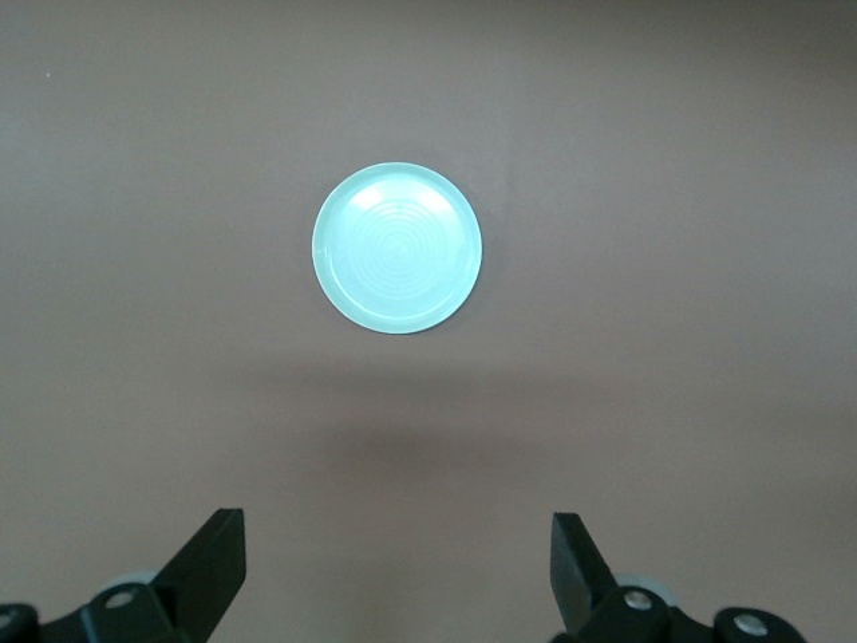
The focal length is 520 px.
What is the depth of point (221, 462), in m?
0.620
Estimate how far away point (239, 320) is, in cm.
59.8
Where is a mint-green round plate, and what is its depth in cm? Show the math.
Position in the image: (397, 237)
Endpoints: (397, 162), (397, 332)
Size in pixels = 332 − 162 = 170 px
Real size ≈ 18.8 cm
Depth = focal length × real size / size in pixels = 520 × 18.8 / 170 = 57.5 cm
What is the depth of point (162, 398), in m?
0.611
